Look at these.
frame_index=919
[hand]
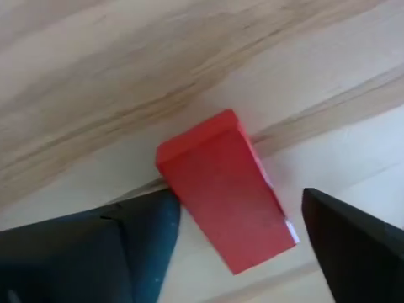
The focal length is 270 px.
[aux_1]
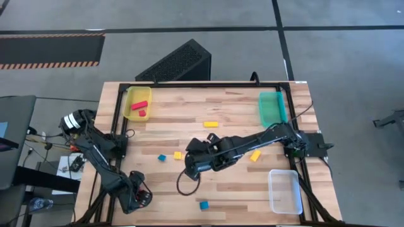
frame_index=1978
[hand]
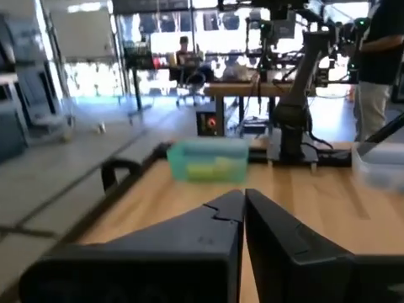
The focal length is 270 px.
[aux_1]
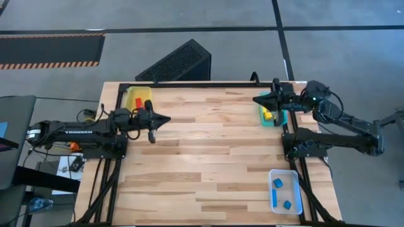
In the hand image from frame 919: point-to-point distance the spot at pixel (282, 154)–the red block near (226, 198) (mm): 31
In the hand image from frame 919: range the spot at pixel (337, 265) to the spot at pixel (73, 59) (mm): 102
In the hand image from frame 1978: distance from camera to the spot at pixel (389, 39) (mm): 1930
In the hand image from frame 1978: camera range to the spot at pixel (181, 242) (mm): 60
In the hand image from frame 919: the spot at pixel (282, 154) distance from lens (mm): 109
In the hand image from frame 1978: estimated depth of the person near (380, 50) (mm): 1977
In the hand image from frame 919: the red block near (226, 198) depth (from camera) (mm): 96
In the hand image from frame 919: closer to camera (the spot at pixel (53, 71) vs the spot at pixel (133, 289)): spot at pixel (133, 289)
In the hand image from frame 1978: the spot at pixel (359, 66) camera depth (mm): 2065
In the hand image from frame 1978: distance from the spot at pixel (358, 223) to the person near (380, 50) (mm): 2062
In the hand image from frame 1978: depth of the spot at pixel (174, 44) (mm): 4414
